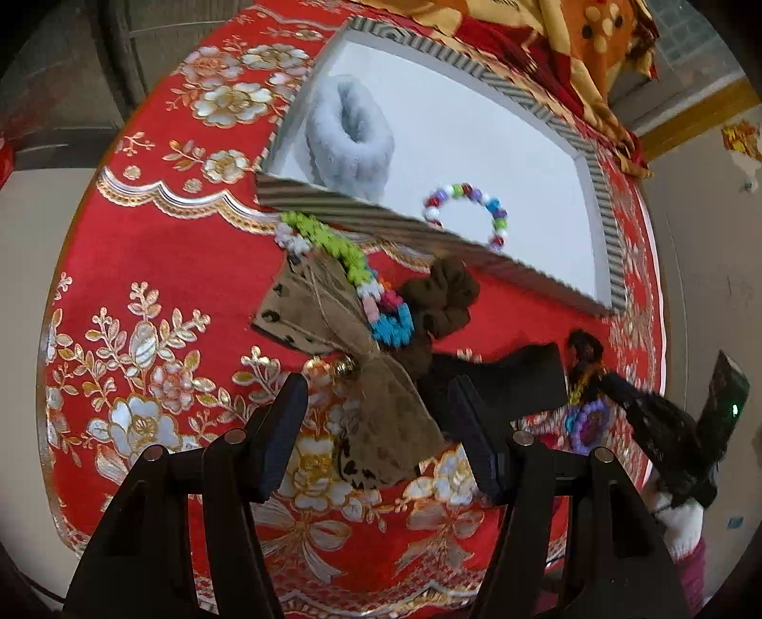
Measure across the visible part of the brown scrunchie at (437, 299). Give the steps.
Actual size ≈ 3.8 cm
Edges: (400, 289), (452, 333)
Apparent size = √((452 − 400)² + (333 − 289)²) = 68 px
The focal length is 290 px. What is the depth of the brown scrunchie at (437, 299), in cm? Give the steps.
Distance from the camera = focal length × actual size / apparent size = 290 × 3.8 / 68 = 16.2 cm
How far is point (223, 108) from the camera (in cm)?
15.8
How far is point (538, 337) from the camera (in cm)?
21.3
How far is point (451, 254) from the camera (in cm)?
17.9
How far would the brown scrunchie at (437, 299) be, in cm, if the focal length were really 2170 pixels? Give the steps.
Distance from the camera = focal length × actual size / apparent size = 2170 × 3.8 / 68 = 121.3 cm
